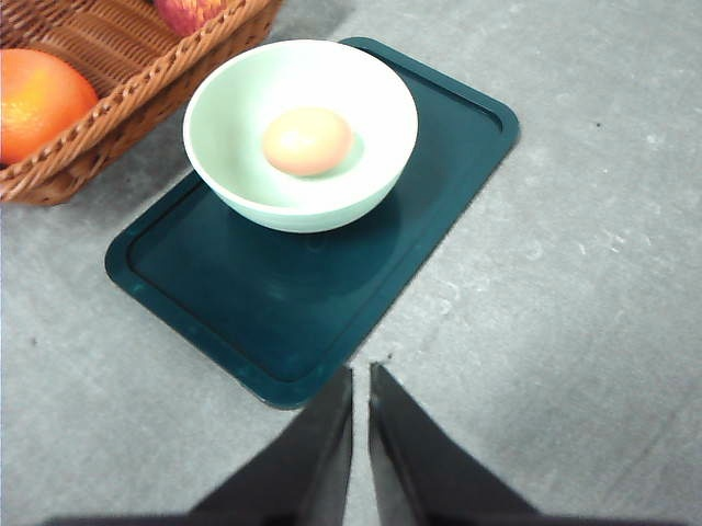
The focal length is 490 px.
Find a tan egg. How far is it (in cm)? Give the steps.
Location: (308, 141)
Endpoints: (262, 141), (351, 141)
Size in the image = 351 - 262 = 89 px
Actual size ≈ 5.7 cm
Depth = focal length × actual size / size in the image = 490 × 5.7 / 89 = 31.4 cm
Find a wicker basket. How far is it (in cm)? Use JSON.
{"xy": [121, 59], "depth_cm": 38.5}
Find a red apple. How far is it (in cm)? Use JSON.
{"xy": [187, 15], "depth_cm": 35.1}
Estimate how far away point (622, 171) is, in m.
0.352
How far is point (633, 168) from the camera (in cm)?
35.3
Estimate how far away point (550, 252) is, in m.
0.320
